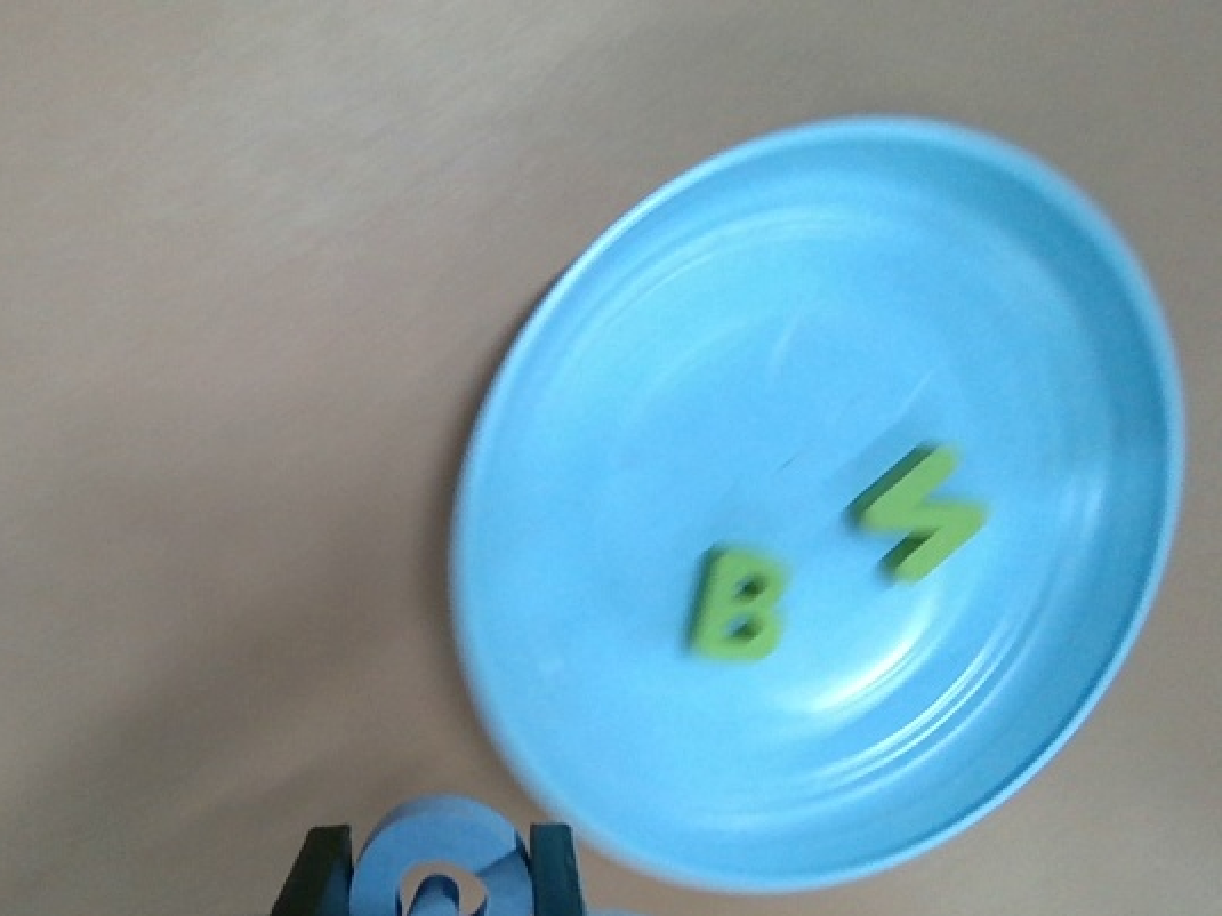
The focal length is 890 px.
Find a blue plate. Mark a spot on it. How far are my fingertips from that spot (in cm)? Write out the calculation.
Where the fingertips would meet: pixel (437, 873), depth ≈ 16.4 cm
Blue plate: pixel (859, 298), depth ≈ 23.0 cm
Ahead = object depth − fingertip depth = 23.0 − 16.4 = 6.6 cm
Right of the fingertips ≈ 10.6 cm
Down from the fingertips ≈ -12.6 cm
Total distance = √(ahead² + right² + down²) = √(6.6² + 10.6² + (-12.6)²) = 17.7 cm
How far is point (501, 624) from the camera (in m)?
0.221
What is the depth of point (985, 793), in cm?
25.5
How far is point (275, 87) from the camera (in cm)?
19.5
